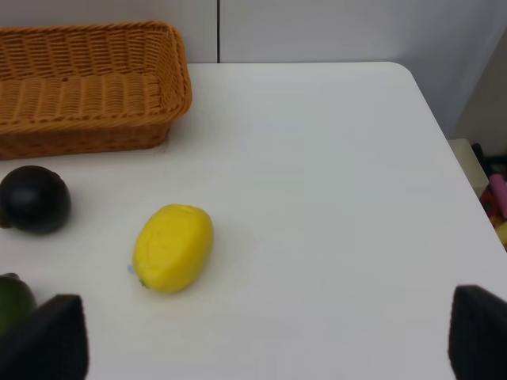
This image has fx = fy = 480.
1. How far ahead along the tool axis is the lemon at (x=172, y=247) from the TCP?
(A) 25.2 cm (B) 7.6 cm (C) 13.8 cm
(A)
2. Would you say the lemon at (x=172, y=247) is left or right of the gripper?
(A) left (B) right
(A)
